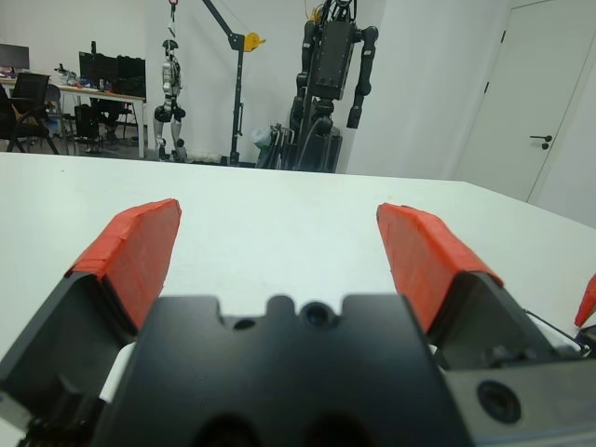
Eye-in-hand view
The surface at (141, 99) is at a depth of 2.89 metres.
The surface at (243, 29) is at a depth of 2.67 metres.
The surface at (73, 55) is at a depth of 3.13 metres.
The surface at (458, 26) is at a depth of 2.41 metres.
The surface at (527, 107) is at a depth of 2.24 metres.
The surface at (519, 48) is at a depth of 2.30 metres.
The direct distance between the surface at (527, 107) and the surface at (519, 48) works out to 0.54 metres.
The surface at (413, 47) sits 2.44 metres from the camera.
